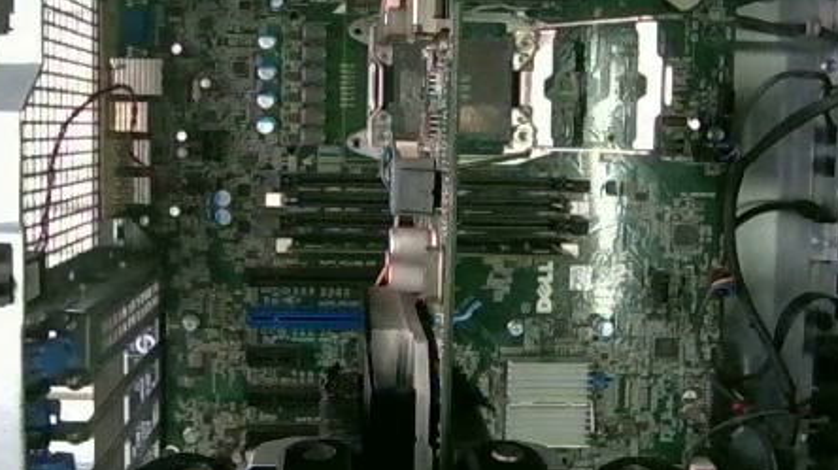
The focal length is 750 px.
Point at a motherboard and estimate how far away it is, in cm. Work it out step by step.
Pixel: (272, 191)
Opposite edges: (123, 181), (717, 192)
Apparent size = √((717 − 123)² + (192 − 181)²) = 594 px
Physical size ≈ 29.7 cm
Depth = focal length × physical size ÷ apparent size = 750 × 29.7 ÷ 594 = 37.5 cm
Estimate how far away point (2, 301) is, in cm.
22.3
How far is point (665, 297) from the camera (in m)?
0.371
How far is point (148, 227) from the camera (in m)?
0.370
